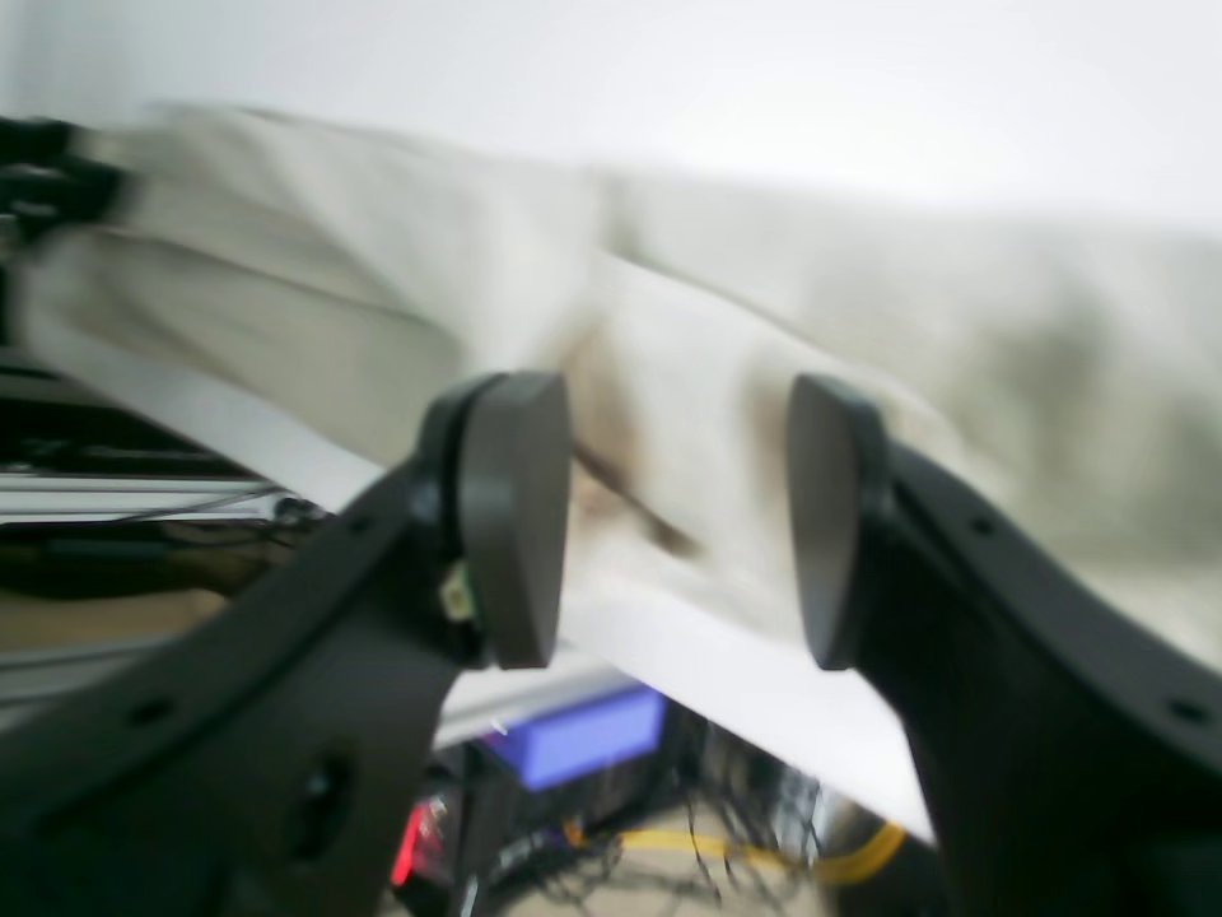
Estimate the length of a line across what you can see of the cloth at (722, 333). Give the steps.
Actual size ≈ 14.2 cm
Endpoints: (688, 597), (742, 188)
Apparent size = √((742 − 688)² + (597 − 188)²) = 413 px
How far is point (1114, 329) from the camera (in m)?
0.177
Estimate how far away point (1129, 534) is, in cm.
17.8
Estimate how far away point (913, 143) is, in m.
0.210
